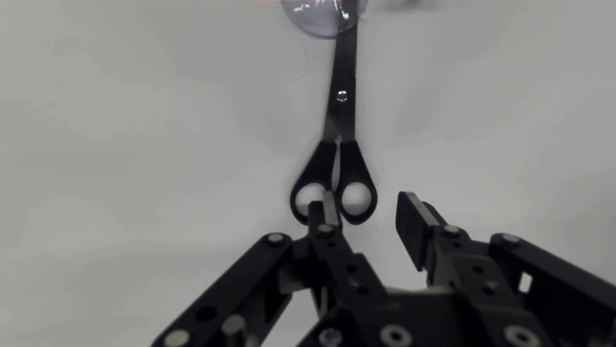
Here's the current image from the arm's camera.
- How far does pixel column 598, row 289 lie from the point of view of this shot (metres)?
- 0.093 m
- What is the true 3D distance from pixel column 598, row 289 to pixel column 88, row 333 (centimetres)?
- 28.5 cm
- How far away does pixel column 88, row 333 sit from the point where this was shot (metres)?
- 0.232 m
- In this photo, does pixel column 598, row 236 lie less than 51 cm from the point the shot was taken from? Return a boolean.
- true
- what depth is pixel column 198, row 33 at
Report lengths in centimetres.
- 15.5 cm
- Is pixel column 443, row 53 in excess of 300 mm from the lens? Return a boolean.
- false
